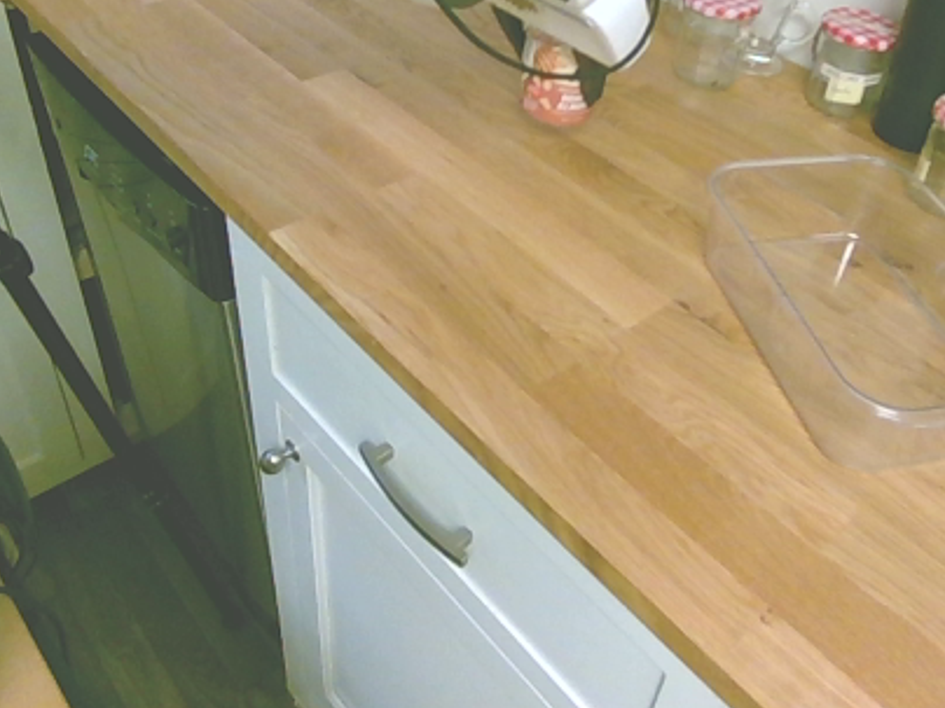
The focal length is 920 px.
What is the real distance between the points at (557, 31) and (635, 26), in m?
0.072
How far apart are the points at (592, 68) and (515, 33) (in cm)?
8.4
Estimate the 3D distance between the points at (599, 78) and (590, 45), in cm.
8.8
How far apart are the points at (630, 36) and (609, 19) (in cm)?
3.0
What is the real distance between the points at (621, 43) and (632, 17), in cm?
2.0
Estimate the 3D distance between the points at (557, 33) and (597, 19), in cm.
7.8
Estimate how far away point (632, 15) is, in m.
0.672
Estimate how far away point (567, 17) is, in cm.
69.6
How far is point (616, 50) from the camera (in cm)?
67.9
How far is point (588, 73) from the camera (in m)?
0.763
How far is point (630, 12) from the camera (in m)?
0.669
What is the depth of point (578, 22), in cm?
69.0
